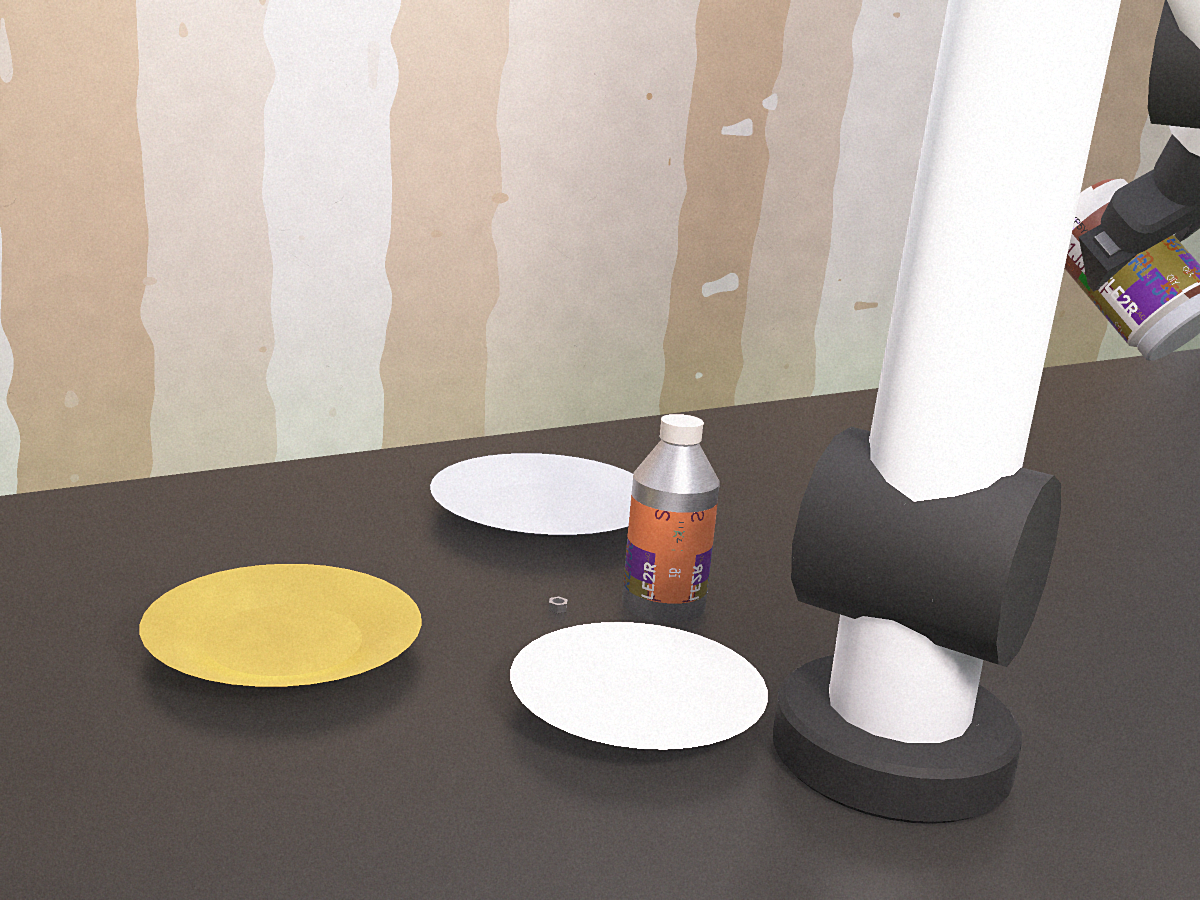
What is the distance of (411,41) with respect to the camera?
1276mm

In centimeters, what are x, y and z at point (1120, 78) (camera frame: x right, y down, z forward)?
(75.7, -54.0, 188.9)

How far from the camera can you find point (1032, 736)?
82.1 cm

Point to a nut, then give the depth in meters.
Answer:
(558, 605), 0.934 meters

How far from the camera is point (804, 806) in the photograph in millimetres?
727

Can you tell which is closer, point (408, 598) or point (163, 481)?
point (408, 598)

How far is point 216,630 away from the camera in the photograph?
0.862 m

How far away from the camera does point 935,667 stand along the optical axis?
28.32 inches

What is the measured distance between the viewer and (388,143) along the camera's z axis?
129.6 cm

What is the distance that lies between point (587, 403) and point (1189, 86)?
2.714 ft

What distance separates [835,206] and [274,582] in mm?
993

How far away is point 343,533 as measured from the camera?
1045 millimetres

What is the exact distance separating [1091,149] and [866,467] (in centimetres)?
139.0

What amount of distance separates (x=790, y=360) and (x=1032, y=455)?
391 millimetres

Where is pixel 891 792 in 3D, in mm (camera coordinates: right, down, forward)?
(160, 188, 712)

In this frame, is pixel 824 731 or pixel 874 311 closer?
pixel 824 731

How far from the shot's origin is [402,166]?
131.1cm

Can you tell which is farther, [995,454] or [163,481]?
[163,481]
